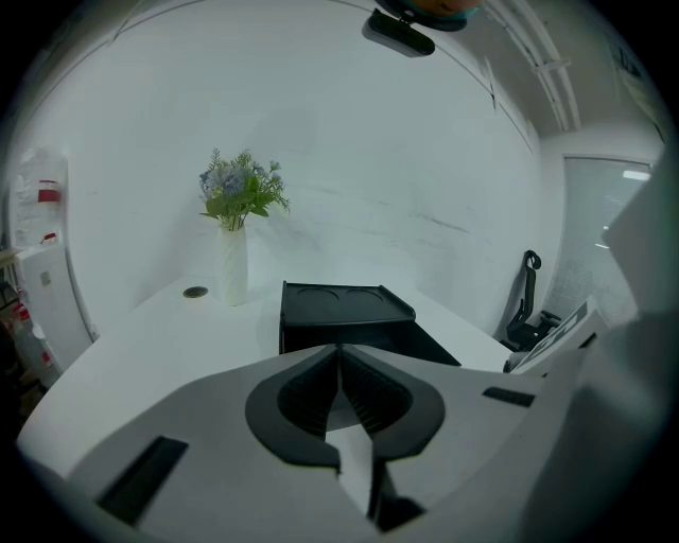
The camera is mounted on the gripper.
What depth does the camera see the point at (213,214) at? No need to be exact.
It's roughly 9 inches from the lens.
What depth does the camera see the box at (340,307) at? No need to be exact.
It's roughly 11 inches from the lens.
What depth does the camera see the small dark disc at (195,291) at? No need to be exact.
It's roughly 13 inches from the lens.
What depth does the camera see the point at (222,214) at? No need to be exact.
It's roughly 9 inches from the lens.
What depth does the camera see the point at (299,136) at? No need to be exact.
It's roughly 15 inches from the lens.
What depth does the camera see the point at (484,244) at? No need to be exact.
It's roughly 27 inches from the lens.
